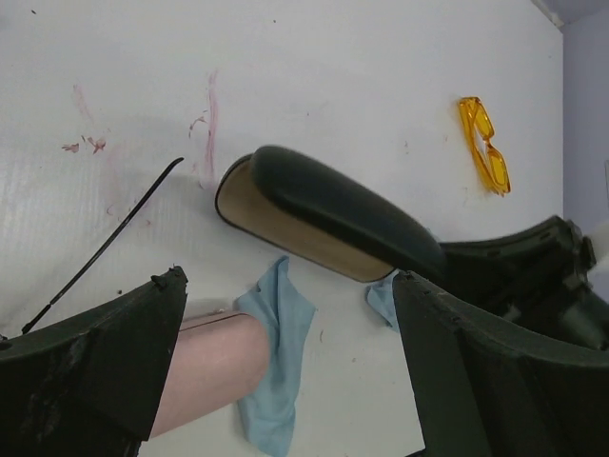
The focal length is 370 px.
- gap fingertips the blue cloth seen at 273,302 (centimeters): 17.4
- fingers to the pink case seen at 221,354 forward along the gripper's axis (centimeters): 1.7
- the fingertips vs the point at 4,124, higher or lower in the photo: lower
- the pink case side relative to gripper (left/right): left
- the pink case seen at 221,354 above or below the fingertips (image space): below
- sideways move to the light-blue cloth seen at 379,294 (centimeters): right 8.4
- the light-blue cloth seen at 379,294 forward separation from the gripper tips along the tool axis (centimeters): 12.4
